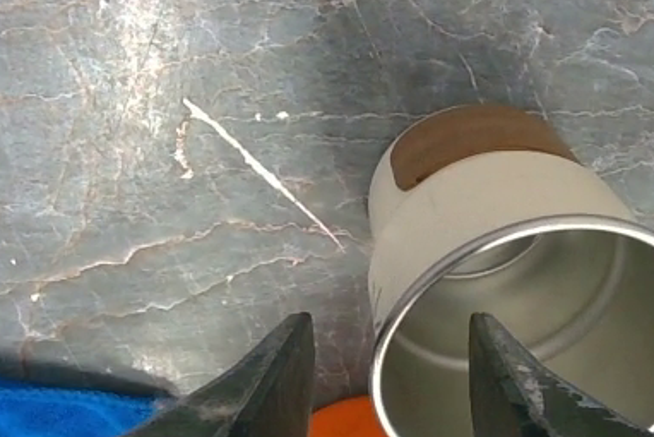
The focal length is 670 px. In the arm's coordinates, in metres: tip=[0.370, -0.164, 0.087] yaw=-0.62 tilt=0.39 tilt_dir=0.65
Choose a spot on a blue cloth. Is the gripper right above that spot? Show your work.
Blue cloth: pixel (24, 427)
Spot straight below the gripper: (387, 323)
Offset right in the picture ~ -0.125 m
Offset up in the picture ~ -0.086 m
Picture right, in the arm's axes = (cos(yaw), sin(yaw)) = (cos(-0.62), sin(-0.62)) = (0.814, -0.581)
Picture up, in the arm's axes = (-sin(yaw), cos(yaw)) = (0.581, 0.814)
Move = offset right * picture right + offset up * picture up = -0.125 * (0.814, -0.581) + (-0.086) * (0.581, 0.814) = (-0.152, 0.003) m
Target = tip + move = (0.370, -0.164) + (-0.152, 0.003) = (0.218, -0.161) m
Distance to move = sqrt((-0.152)**2 + 0.003**2) = 0.152 m
Lined up (within 0.02 m)? 0.152 >= 0.02, so no
